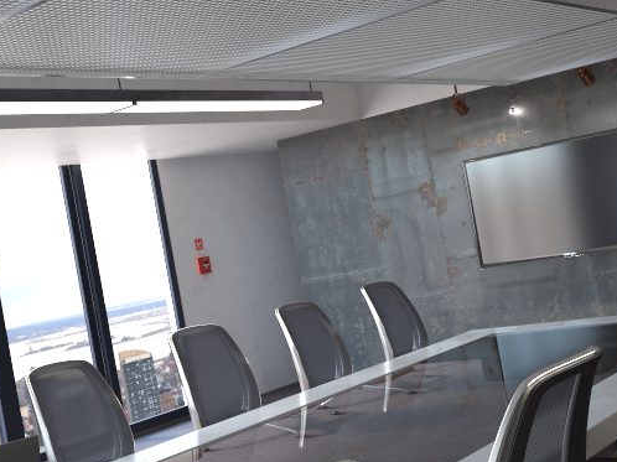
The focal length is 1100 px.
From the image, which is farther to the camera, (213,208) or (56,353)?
(213,208)

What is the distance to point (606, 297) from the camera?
9315mm

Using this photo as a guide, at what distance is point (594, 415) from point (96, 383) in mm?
2205

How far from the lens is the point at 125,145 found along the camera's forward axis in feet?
29.3

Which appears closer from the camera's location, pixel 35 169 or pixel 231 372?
pixel 231 372

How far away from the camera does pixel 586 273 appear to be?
9.38 metres

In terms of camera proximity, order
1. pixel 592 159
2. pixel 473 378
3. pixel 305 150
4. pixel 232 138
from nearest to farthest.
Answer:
pixel 473 378, pixel 592 159, pixel 232 138, pixel 305 150

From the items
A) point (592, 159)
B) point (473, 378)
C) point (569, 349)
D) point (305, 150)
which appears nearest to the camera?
point (473, 378)

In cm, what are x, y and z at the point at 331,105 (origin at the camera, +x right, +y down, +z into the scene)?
(20, -113, 1001)

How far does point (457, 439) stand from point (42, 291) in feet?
20.5

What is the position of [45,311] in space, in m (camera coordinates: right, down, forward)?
(-2.29, 0.70, 9.39)

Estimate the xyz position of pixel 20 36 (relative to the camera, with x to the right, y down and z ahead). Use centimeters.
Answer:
(-92, -62, 345)

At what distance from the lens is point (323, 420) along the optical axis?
467cm

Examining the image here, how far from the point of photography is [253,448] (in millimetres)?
4263

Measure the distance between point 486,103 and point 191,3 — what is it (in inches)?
258

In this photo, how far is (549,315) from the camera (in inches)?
378

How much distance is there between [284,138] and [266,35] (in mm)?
6602

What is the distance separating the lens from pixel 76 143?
8.17 meters

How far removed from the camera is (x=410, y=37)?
16.3 ft

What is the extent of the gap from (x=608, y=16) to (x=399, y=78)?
1254 millimetres

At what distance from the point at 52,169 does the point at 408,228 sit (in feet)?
10.8

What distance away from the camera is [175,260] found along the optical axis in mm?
10760
